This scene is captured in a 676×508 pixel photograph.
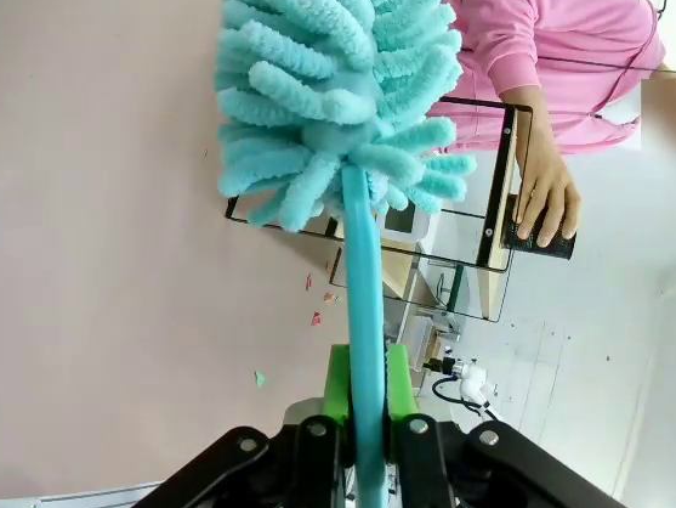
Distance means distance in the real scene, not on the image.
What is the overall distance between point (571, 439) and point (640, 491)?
0.970 m

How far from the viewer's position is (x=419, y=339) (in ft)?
8.492

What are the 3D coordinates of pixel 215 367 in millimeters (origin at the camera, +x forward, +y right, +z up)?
(610, -181, -165)

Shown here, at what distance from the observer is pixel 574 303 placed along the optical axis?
13.273 ft

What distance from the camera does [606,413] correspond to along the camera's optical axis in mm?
3526

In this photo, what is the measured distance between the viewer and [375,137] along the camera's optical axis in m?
0.127

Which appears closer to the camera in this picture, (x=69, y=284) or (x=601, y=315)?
(x=69, y=284)

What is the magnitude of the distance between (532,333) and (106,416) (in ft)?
14.331

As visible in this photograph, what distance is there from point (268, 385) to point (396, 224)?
0.379 metres

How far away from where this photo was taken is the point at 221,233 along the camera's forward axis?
1.904 feet

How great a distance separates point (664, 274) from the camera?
358.3 centimetres

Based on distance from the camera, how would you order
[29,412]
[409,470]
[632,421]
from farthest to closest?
[632,421]
[29,412]
[409,470]

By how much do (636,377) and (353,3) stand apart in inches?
184.71

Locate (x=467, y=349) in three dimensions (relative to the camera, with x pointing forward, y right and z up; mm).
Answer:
(4323, 1343, -986)

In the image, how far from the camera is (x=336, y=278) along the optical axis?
0.963m

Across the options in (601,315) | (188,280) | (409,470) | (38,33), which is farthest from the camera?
(601,315)

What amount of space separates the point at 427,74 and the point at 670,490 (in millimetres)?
3526

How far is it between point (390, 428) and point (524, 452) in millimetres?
37

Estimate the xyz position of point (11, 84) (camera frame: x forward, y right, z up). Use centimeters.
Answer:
(26.7, -26.6, 13.9)

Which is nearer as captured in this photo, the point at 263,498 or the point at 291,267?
the point at 263,498

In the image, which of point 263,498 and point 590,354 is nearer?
point 263,498

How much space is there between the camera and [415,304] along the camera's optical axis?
242.9 cm

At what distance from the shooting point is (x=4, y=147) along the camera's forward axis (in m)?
0.277
